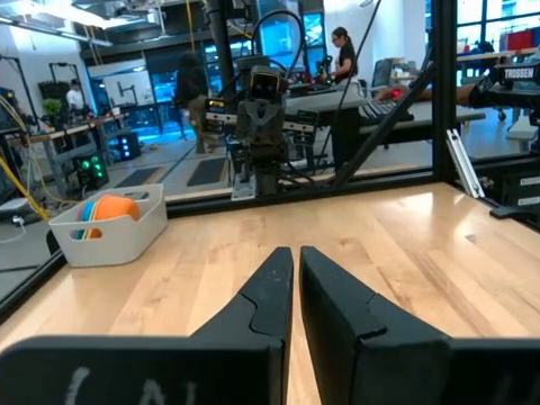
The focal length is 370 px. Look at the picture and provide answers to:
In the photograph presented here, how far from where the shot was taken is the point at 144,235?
0.612 meters

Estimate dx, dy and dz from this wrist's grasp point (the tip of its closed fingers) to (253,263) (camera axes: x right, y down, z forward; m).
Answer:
(-0.031, 0.069, 0.418)

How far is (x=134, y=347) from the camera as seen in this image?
1.38 inches

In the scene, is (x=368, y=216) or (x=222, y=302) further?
(x=368, y=216)

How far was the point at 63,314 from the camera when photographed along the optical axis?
0.459 metres

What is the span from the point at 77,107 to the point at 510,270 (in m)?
5.335

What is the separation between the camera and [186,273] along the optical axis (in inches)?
20.60

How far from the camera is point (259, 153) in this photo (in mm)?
725

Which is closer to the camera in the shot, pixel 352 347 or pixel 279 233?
pixel 352 347

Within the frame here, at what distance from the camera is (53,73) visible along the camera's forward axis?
15.840 ft

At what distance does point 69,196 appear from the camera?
428.8 centimetres

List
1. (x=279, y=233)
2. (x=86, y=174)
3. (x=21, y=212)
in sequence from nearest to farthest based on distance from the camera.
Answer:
(x=279, y=233) < (x=21, y=212) < (x=86, y=174)

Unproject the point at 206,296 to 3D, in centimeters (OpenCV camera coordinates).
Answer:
(-8.1, 11.9, 46.0)

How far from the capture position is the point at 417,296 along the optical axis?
0.401 meters

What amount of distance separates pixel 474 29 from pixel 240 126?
16.857ft

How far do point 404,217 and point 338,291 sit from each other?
575 millimetres

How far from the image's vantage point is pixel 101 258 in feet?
1.902

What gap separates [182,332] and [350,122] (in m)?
0.882

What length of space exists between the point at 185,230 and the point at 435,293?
1.467ft

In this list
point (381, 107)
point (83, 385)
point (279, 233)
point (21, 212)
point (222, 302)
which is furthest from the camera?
point (21, 212)

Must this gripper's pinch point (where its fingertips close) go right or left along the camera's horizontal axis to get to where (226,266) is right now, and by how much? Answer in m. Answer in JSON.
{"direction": "left", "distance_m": 0.070}

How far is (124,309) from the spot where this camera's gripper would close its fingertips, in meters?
0.409

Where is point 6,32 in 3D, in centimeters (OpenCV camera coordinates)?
(-337.0, -217.9, 453.8)

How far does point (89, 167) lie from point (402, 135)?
431.9 cm

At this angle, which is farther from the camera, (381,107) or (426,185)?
(381,107)

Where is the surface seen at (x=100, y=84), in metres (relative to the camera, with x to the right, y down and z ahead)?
(-2.382, -1.654, 5.054)

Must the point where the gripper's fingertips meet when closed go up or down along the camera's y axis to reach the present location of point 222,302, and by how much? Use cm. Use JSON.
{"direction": "down", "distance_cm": 10.1}
